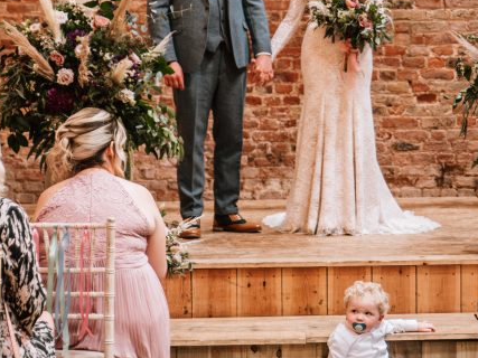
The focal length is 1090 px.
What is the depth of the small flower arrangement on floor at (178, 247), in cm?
452.7
